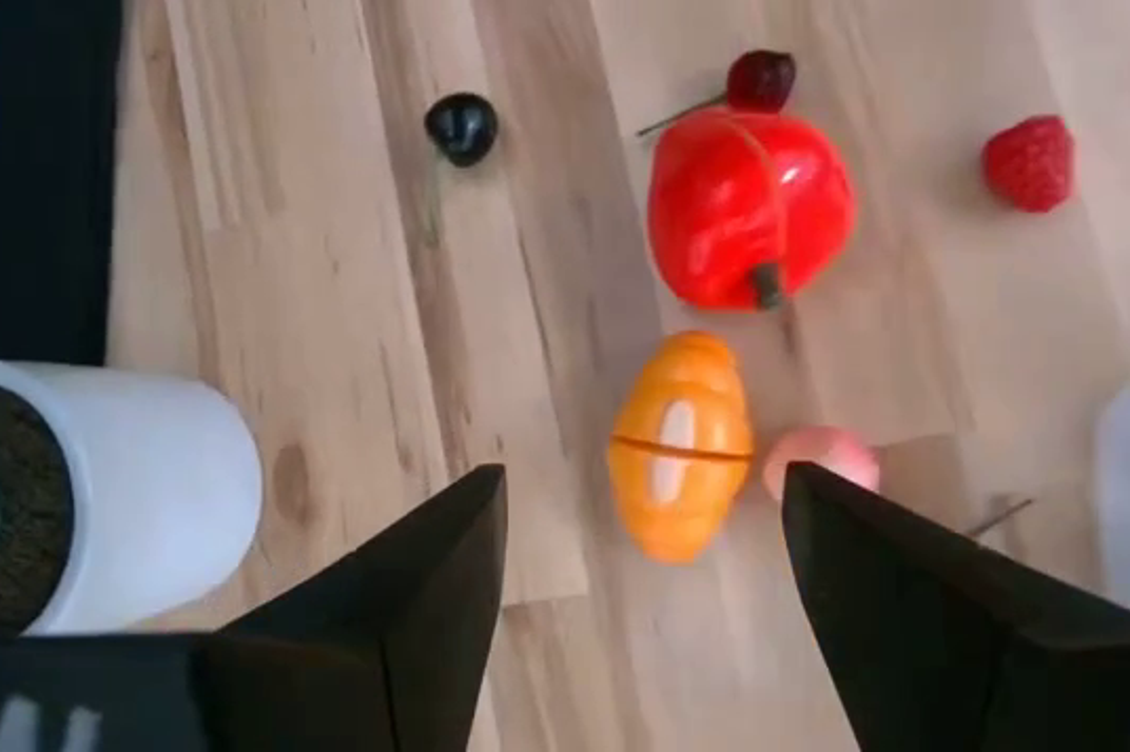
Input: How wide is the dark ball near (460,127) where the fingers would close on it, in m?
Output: 0.025 m.
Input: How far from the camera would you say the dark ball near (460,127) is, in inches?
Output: 9.2 in.
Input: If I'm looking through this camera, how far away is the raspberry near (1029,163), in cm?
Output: 19.5 cm.
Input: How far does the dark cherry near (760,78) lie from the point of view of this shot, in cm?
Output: 21.2 cm.
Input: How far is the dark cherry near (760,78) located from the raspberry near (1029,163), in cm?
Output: 8.2 cm.
